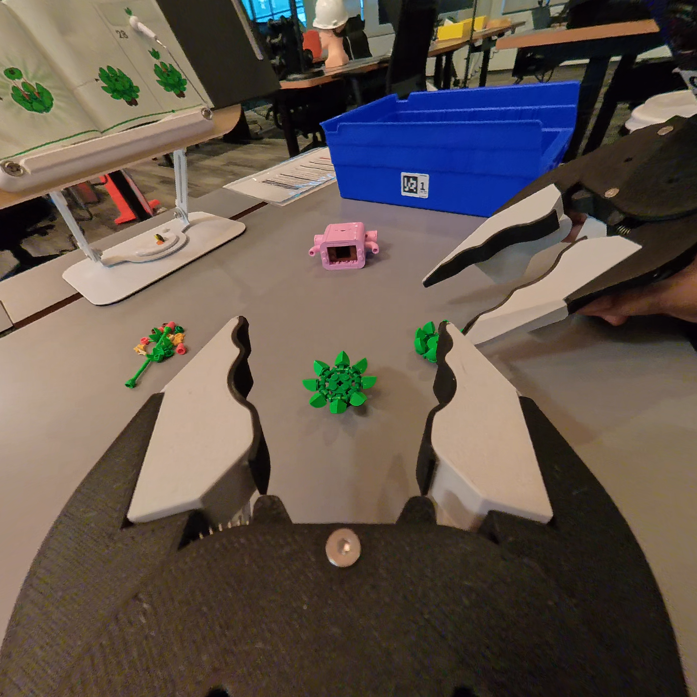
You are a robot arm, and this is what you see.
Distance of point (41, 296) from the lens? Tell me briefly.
The camera sees point (41, 296) at a depth of 37.8 centimeters.

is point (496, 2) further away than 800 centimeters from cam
no

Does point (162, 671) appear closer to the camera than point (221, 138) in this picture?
yes

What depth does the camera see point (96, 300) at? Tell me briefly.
Point (96, 300) is at a depth of 34.7 centimeters.

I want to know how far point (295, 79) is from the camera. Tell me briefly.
In this image, the depth of point (295, 79) is roughly 183.7 centimeters.

